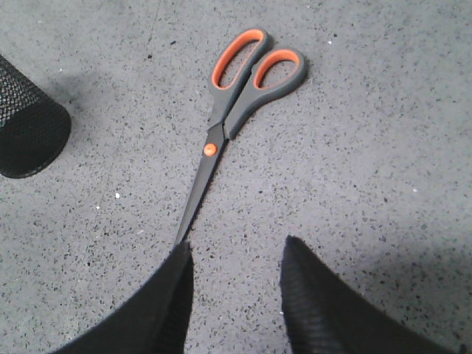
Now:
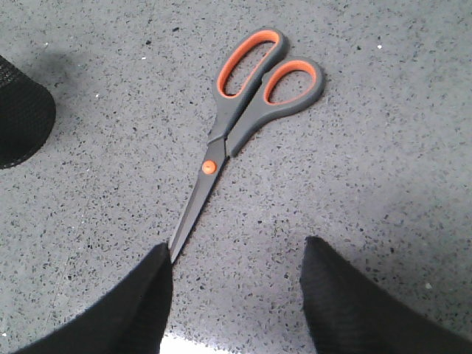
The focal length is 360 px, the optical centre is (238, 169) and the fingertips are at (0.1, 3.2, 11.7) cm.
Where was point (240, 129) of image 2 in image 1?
[235, 114]
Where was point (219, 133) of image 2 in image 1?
[217, 120]
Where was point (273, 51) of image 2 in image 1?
[258, 46]
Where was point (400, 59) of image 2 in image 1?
[373, 39]
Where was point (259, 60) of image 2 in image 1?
[247, 56]
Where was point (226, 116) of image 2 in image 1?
[222, 104]
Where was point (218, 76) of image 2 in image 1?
[212, 73]
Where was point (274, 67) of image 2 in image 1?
[261, 58]
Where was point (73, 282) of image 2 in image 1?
[92, 267]
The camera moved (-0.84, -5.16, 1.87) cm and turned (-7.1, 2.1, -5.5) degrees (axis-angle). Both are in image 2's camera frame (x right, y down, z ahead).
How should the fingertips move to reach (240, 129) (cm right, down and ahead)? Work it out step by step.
Match in image 1: (235, 114)
Lens distortion: small
With the camera's turn undone = (235, 114) rotated by (7.1, -2.1, 5.5) degrees = (229, 67)
Disparity in y = 67 − 129 = -62 px
Pixels from centre = 67 − 169 = -102 px
Depth = (focal length × move down − pixels from centre × move ahead) / disparity = (360 × (-5.16) − (-102) × 1.87) / (-62) = (-1857.6 − (-190.74)) / (-62) = -1666.86 / (-62) = 26.9 cm
Right of the camera = (x − centre x) × depth / focal length = (240 − 238) × 26.9 / 360 = 0.1 cm
Down from the camera = (y − centre y) × depth / focal length = (129 − 169) × 26.9 / 360 = -3.0 cm
Offset = (right, down, depth) − fingertips = (0.1, -3.0, 26.9) − (0.1, 3.2, 11.7) = (0.0, -6.2, 15.2) cm
Would the fingertips close on that exact spot? no
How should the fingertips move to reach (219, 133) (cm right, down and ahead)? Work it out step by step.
Match in image 1: (217, 120)
Lens distortion: small
With the camera's turn undone = (217, 120) rotated by (7.1, -2.1, 5.5) degrees = (210, 71)
Disparity in y = 71 − 133 = -62 px
Pixels from centre = 71 − 169 = -98 px
Depth = (focal length × move down − pixels from centre × move ahead) / disparity = (360 × (-5.16) − (-98) × 1.87) / (-62) = (-1857.6 − (-183.26)) / (-62) = -1674.34 / (-62) = 27.0 cm
Right of the camera = (x − centre x) × depth / focal length = (219 − 238) × 27.0 / 360 = -1.4 cm
Down from the camera = (y − centre y) × depth / focal length = (133 − 169) × 27.0 / 360 = -2.7 cm
Offset = (right, down, depth) − fingertips = (-1.4, -2.7, 27.0) − (0.1, 3.2, 11.7) = (-1.5, -5.9, 15.3) cm
Would the fingertips close on that exact spot? no
